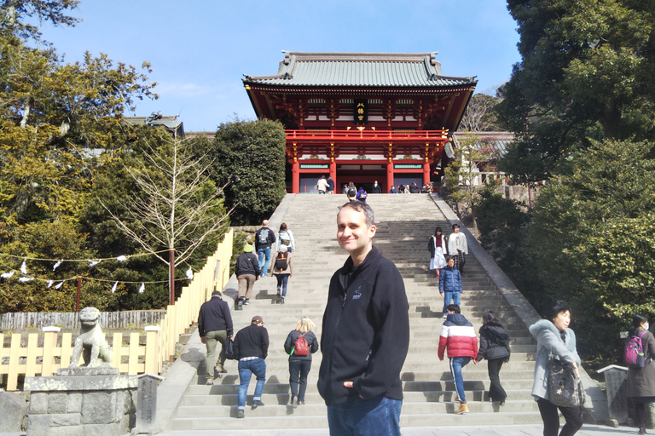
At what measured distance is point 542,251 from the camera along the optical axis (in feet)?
32.2

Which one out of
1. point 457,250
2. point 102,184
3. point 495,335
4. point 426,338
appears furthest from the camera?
point 102,184

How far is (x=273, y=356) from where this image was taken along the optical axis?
28.2ft

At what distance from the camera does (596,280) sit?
26.6 ft

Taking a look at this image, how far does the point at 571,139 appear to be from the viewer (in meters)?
13.1

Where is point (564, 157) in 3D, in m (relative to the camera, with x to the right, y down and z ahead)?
(5.77, -1.47, 12.35)

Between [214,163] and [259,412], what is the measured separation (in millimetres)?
13450

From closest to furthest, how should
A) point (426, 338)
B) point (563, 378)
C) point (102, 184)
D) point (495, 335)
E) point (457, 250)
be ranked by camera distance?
point (563, 378) → point (495, 335) → point (426, 338) → point (457, 250) → point (102, 184)

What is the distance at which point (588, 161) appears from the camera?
977 cm

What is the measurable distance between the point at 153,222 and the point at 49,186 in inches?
179

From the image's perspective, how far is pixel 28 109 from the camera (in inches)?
650

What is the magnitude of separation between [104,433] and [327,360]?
193 inches

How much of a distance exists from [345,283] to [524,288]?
40.4ft

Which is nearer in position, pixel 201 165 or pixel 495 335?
pixel 495 335

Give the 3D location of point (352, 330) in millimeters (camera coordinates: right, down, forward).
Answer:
(127, 572, 2561)

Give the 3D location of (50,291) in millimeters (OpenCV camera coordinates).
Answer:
(-6974, 1859, 12758)

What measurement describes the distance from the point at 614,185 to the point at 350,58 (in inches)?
985

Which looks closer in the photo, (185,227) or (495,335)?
(495,335)

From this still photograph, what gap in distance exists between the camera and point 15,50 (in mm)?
16547

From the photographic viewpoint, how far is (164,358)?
8336mm

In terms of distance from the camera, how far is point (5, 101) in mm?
15789

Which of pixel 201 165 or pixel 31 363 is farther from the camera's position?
pixel 201 165

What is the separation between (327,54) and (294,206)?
16248 mm
